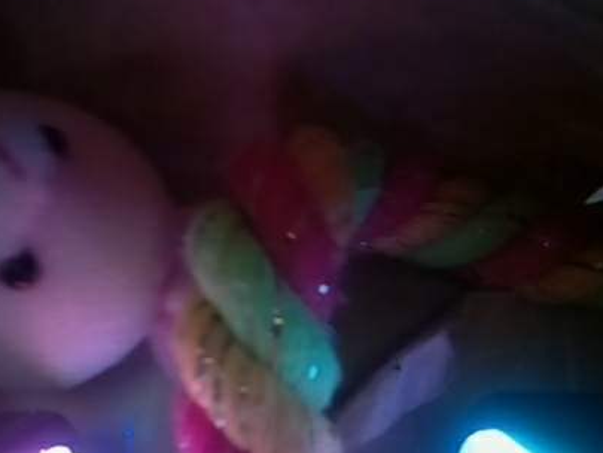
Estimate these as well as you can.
How far from the camera would you say the pink plush @ (9, 249) is?
5 centimetres

Estimate the camera's range to the surface at (515, 43).
7 centimetres

Straight-line distance, the surface at (386, 52) to the pink plush @ (9, 249)?
5 centimetres

The surface at (160, 265) — depth?
6 centimetres

Distance from camera: which is greater, the surface at (161, 397) or the surface at (54, 306)?
the surface at (161, 397)

Determine whether the surface at (313, 136) is located at a distance greater than 3 centimetres from the camera.
yes

Guess how far the surface at (386, 52) is from the lens.
7 centimetres

